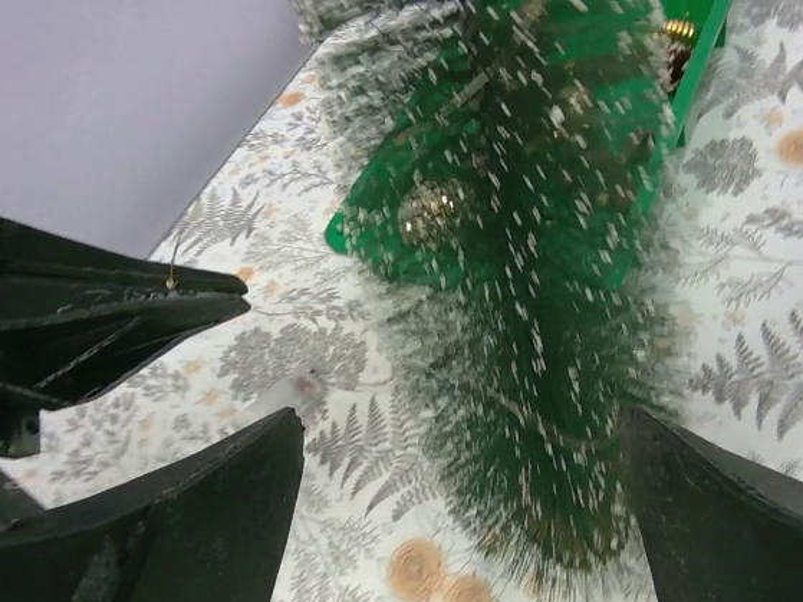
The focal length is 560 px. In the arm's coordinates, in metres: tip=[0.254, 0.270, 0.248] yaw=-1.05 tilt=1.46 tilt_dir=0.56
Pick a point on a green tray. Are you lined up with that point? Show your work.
Green tray: at (710, 42)
Going straight down, the gripper lands at: (598, 584)
Offset right in the picture ~ 0.150 m
Offset up in the picture ~ 0.372 m
Picture right, in the arm's axes = (cos(yaw), sin(yaw)) = (cos(-1.05), sin(-1.05)) = (0.498, -0.867)
Picture up, in the arm's axes = (-sin(yaw), cos(yaw)) = (0.867, 0.498)
Move = offset right * picture right + offset up * picture up = 0.150 * (0.498, -0.867) + 0.372 * (0.867, 0.498) = (0.397, 0.055) m
Target = tip + move = (0.254, 0.270) + (0.397, 0.055) = (0.651, 0.325) m
Length of the move = sqrt(0.397**2 + 0.055**2) = 0.401 m
Lined up (within 0.02 m)? 0.401 >= 0.02, so no
